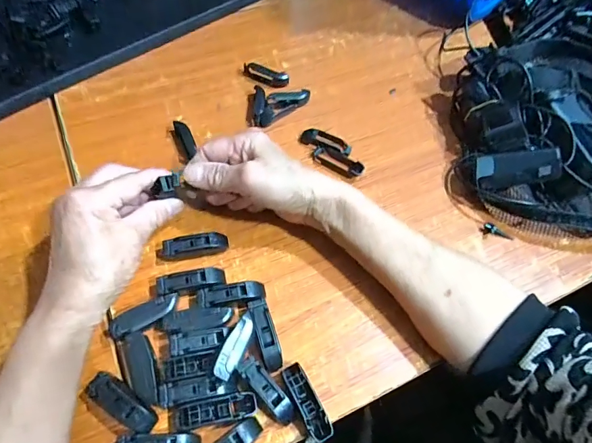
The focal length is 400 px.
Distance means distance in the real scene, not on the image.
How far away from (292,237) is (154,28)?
0.341 metres

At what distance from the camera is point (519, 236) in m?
0.397

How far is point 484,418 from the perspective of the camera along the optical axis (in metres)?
0.299

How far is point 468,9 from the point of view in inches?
20.40

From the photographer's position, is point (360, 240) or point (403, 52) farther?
point (403, 52)

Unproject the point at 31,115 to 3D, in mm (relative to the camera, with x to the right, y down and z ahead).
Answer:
(-286, -115, 427)

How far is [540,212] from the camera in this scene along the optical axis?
37.3cm

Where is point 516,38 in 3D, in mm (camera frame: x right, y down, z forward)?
(306, -253, 549)

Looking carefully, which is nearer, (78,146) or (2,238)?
(2,238)

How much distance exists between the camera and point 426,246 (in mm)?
315

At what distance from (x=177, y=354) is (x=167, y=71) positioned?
0.342 m

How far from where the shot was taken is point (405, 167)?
432 mm

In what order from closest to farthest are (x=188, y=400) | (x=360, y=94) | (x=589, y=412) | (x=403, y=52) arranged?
(x=589, y=412), (x=188, y=400), (x=360, y=94), (x=403, y=52)

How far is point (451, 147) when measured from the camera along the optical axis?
1.463 ft

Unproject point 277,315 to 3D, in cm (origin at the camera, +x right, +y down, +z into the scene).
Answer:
(-1.6, 8.0, 33.5)

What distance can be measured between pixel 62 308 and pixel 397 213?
30.0 cm

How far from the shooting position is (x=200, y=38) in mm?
513

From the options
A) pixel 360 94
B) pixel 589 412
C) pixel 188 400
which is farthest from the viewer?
pixel 360 94

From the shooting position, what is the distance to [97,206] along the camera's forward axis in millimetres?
294

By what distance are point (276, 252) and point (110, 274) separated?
14.1 centimetres

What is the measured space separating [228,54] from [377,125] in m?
0.214

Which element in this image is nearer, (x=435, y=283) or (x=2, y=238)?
(x=435, y=283)

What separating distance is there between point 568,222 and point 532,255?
0.044m
